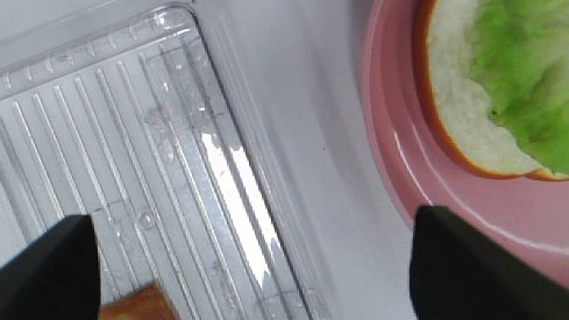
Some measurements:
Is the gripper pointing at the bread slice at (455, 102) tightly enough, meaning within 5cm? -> No
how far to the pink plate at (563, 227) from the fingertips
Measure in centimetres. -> 20.8cm
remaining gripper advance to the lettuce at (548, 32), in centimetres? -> 12.7cm
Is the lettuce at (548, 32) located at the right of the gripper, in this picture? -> Yes
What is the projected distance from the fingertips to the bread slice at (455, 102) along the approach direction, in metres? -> 0.127m
